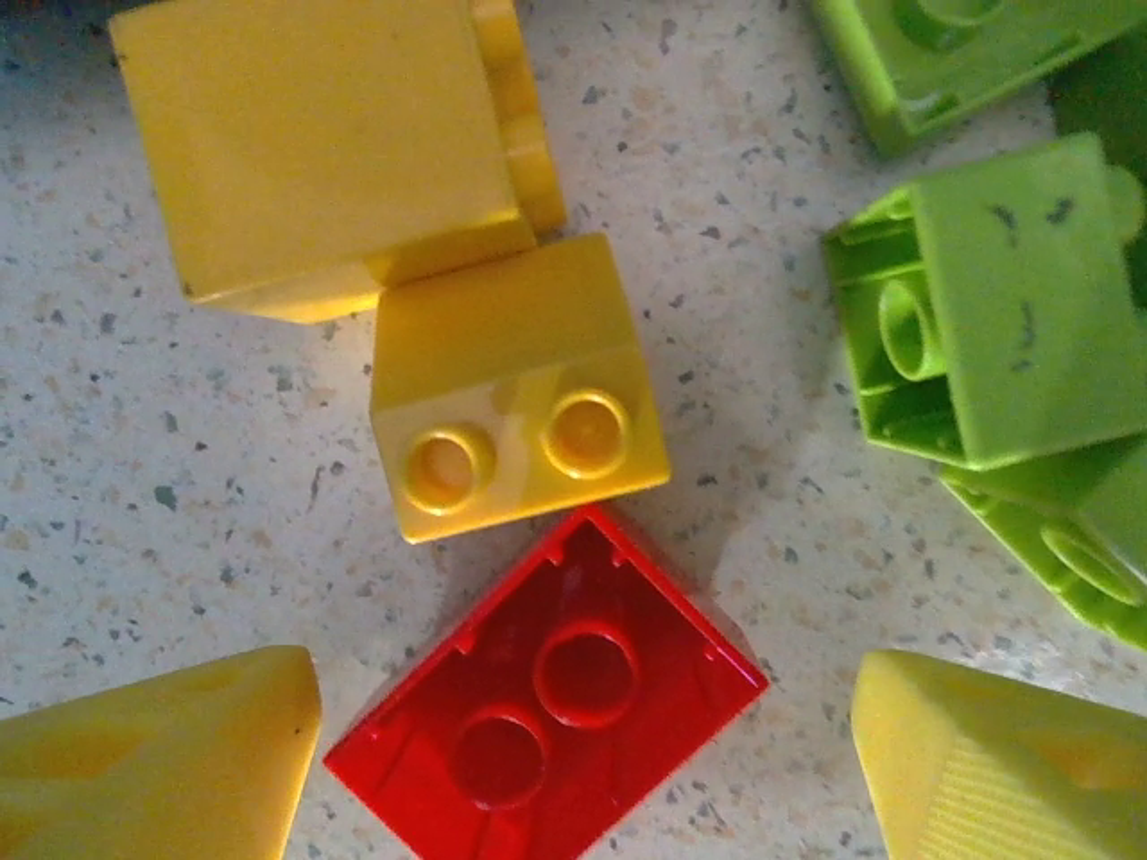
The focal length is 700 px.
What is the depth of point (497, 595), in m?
0.084
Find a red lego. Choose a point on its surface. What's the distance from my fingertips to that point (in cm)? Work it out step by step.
Where the fingertips would meet: pixel (582, 685), depth ≈ 9.3 cm
Red lego: pixel (583, 679), depth ≈ 8.7 cm
Forward = object depth - fingertip depth = 8.7 - 9.3 = -0.6 cm
Right of the fingertips ≈ 0.0 cm
Down from the fingertips ≈ -0.3 cm
Straight-line distance = sqrt(forward^2 + right^2 + down^2) = sqrt((-0.6)^2 + 0.0^2 + (-0.3)^2) = 0.7 cm
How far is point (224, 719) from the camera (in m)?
0.072
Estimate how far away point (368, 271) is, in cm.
8.1
